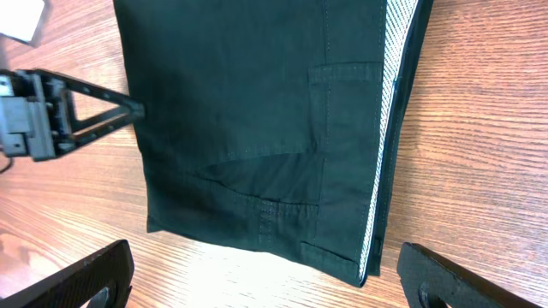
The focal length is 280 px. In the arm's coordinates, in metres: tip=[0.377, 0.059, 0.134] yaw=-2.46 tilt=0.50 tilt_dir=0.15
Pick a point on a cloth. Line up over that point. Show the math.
Cloth: at (267, 132)
Where the gripper would land: (347, 170)
Offset right in the image ≈ -0.072 m
Offset up in the image ≈ 0.025 m
Image right, in the arm's axes = (cos(yaw), sin(yaw)) = (cos(-2.46), sin(-2.46)) = (-0.777, -0.630)
Image up, in the arm's axes = (-sin(yaw), cos(yaw)) = (0.630, -0.777)
Move = offset right × image right + offset up × image up = -0.072 × (-0.777, -0.630) + 0.025 × (0.630, -0.777) = (0.072, 0.026) m
Goal = tip + move = (0.377, 0.059) + (0.072, 0.026) = (0.449, 0.085) m
Distance to move = √(0.072² + 0.026²) = 0.077 m
Lined up to begin with (within 0.02 m)? 0.077 ≥ 0.02, so no
